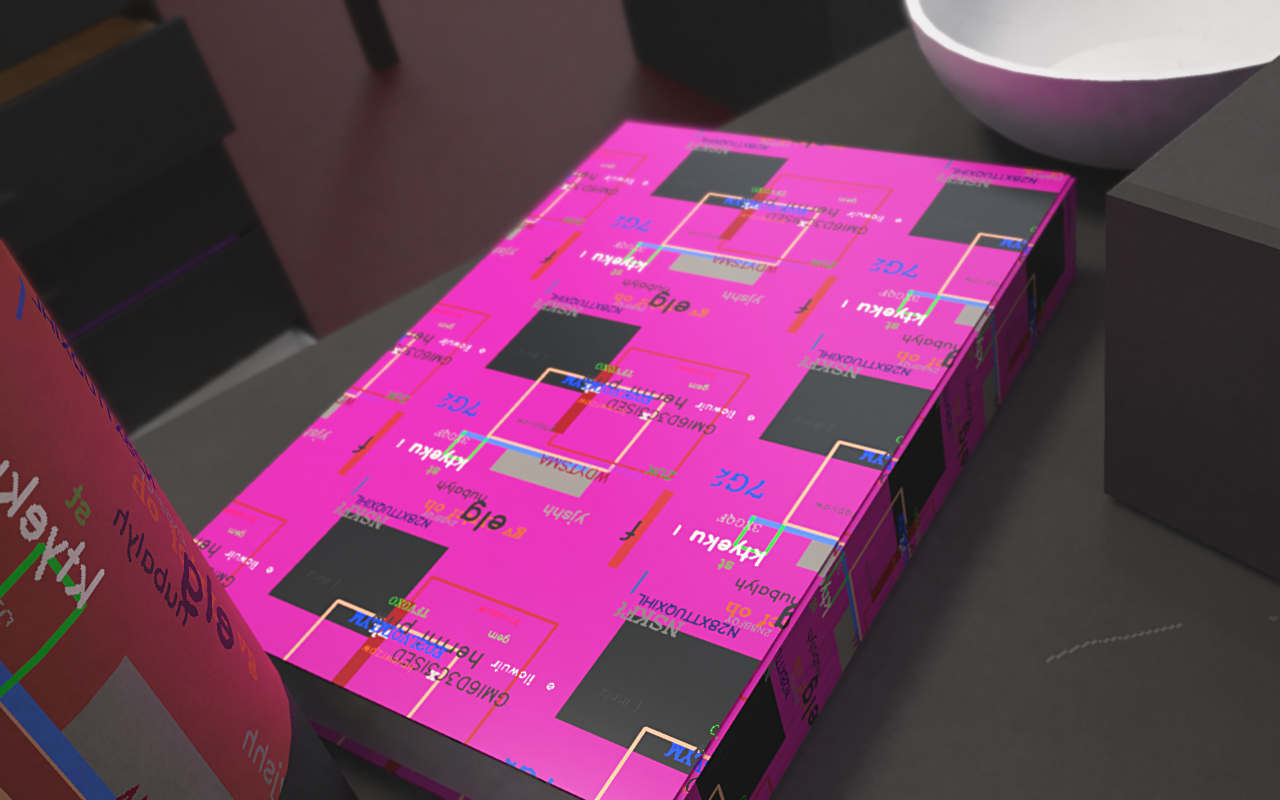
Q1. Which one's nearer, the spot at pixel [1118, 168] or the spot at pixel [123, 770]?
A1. spot at pixel [123, 770]

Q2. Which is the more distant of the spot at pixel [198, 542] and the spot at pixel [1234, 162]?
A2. spot at pixel [198, 542]

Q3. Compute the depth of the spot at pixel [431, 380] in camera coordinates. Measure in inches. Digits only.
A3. 11.4

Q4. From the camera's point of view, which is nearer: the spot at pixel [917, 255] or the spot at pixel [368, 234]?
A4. spot at pixel [917, 255]

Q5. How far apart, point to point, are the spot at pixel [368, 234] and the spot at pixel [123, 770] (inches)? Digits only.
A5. 77.8

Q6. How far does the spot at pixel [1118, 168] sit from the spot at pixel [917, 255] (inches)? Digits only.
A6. 3.1

